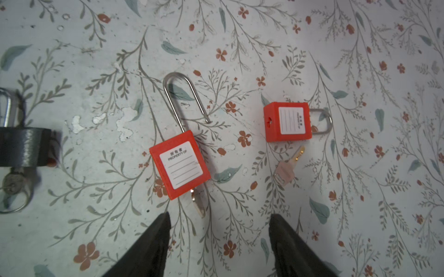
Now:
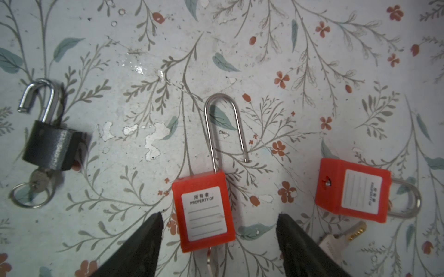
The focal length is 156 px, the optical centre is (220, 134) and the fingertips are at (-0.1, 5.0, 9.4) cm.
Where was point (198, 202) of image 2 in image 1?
[175, 157]
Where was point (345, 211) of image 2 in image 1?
[285, 136]
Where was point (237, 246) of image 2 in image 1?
[216, 190]
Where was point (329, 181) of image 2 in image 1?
[270, 120]
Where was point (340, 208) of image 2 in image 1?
[280, 135]
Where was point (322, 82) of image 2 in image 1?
[251, 52]
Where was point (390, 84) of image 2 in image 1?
[298, 45]
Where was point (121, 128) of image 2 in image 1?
[90, 119]
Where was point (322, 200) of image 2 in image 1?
[269, 136]
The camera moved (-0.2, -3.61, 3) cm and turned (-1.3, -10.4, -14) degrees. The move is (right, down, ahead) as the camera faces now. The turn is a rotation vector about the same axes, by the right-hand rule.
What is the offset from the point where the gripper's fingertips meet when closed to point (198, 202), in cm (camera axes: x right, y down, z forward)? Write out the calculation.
In image 1: (175, 157)
Lens distortion: small
Without the rotation = (175, 157) rotated by (1.3, 10.4, 14) degrees = (201, 145)
Parallax in y = 145 − 202 = -57 px
Pixels from centre = 145 − 134 = 11 px
Depth = (focal length × move down − pixels from centre × move ahead) / parallax = (156 × (-3.61) − 11 × 3) / (-57) = (-563.16 − 33) / (-57) = -596.16 / (-57) = 10.5 cm
Right of the camera ≈ -1.5 cm
Down from the camera ≈ 4.3 cm
From the fingertips = (right, down, depth) − fingertips = (-1.5, 4.3, 10.5) − (-0.1, 5.0, 9.4) = (-1.4, -0.7, 1.1) cm
Between the fingers? maybe
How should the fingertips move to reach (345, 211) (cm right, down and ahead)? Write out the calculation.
In image 1: (285, 136)
Lens distortion: small, but non-square pixels can throw off triangulation
Depth by eye ≈ 11.7 cm
Right of the camera ≈ 9.4 cm
Down from the camera ≈ 5.4 cm
From the fingertips = (right, down, depth) − fingertips = (9.4, 5.4, 11.7) − (-0.1, 5.0, 9.4) = (9.5, 0.4, 2.3) cm
Between the fingers? no
